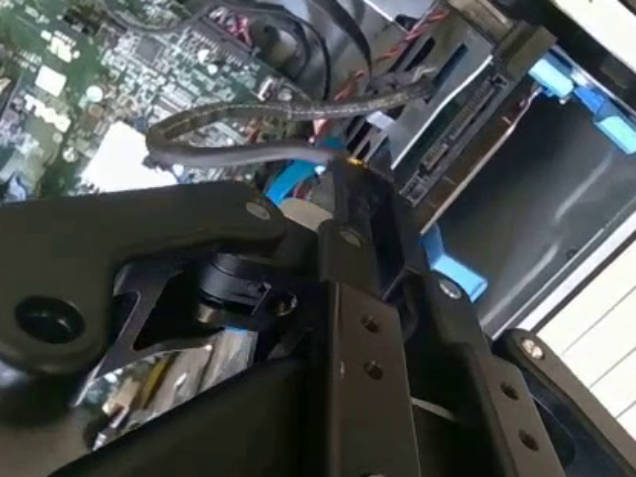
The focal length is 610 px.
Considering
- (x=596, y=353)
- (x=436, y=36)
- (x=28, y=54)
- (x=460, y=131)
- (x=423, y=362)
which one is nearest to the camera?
(x=423, y=362)

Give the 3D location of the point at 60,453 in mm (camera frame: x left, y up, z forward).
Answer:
(28, -23, 67)

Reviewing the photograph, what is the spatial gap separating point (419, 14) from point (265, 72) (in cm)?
11.5

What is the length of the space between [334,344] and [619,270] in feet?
1.171

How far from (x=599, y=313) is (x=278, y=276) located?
13.95 inches

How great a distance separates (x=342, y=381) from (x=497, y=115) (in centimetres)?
14.4

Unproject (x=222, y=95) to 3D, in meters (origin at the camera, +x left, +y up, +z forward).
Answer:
(0.052, 0.078, 0.334)

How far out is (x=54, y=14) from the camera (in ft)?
1.045

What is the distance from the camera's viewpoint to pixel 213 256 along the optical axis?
0.103m

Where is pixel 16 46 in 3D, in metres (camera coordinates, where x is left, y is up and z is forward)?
(0.161, 0.102, 0.327)

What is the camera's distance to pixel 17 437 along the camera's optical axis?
0.218 feet

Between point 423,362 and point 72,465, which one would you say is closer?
point 72,465

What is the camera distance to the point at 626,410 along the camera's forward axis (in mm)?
443

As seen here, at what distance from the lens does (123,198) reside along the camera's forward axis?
0.096 metres

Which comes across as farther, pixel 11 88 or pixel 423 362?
pixel 11 88

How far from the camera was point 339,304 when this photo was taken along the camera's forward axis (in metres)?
0.097

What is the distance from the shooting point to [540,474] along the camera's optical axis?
0.077 m

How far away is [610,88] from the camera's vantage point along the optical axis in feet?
0.609

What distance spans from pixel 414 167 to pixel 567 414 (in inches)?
4.77

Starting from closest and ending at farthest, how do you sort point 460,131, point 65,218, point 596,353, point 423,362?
point 65,218, point 423,362, point 460,131, point 596,353

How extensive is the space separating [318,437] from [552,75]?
148 millimetres

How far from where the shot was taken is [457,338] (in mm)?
112

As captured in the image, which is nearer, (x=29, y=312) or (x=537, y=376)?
(x=29, y=312)
